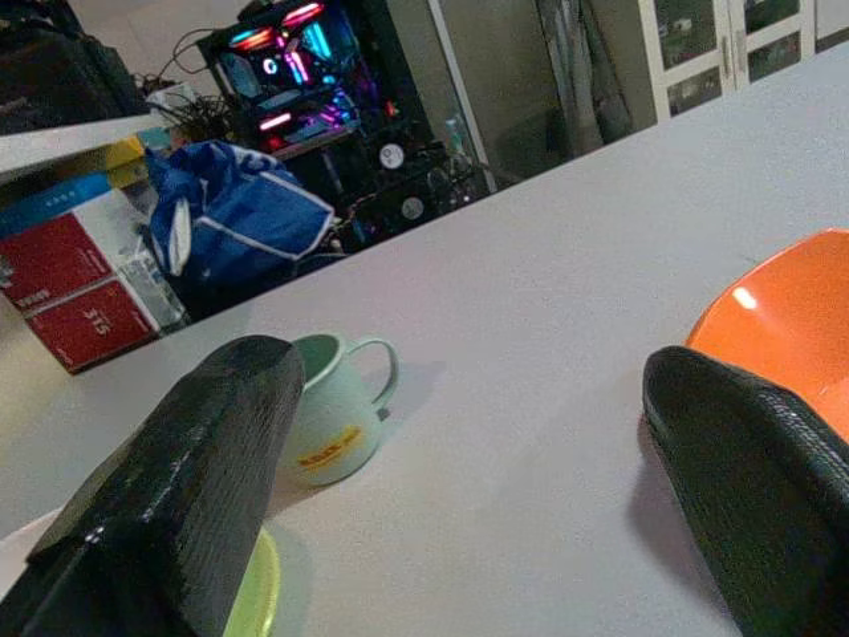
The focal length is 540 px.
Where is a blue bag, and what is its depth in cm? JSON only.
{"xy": [234, 219], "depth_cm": 82.6}
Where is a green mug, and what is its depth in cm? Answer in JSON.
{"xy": [334, 434], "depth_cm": 34.5}
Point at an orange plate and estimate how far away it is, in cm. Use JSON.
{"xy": [779, 324], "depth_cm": 28.6}
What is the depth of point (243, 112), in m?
1.19
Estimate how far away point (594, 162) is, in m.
0.73
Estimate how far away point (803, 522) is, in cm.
6.1
